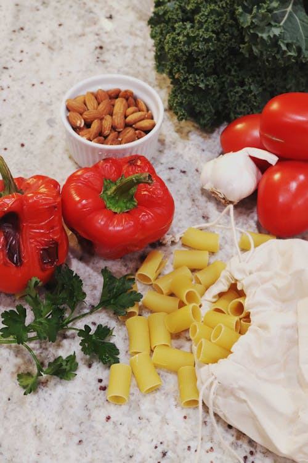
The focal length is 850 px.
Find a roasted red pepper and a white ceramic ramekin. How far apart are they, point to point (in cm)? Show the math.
Roasted red pepper: at (117, 205), depth ~ 68.2 cm
White ceramic ramekin: at (103, 150), depth ~ 72.8 cm
Offset in the image plane ~ 5.0 cm
Depth offset = 72.8 - 68.2 = 4.6 cm
Distance = sqrt(offset in the image plane**2 + depth offset**2) = sqrt(5.0**2 + 4.6**2) = 6.8 cm
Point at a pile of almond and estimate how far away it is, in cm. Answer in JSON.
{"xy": [109, 116], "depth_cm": 74.2}
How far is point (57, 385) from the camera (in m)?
0.647
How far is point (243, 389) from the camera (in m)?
0.618
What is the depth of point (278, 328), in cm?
63.6
